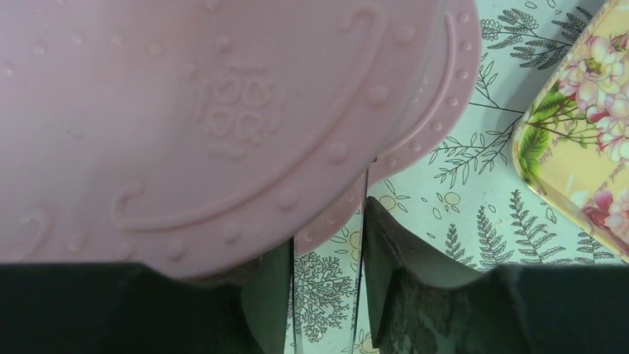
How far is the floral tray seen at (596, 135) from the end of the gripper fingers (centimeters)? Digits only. 14.1
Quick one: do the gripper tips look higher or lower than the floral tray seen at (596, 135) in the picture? lower
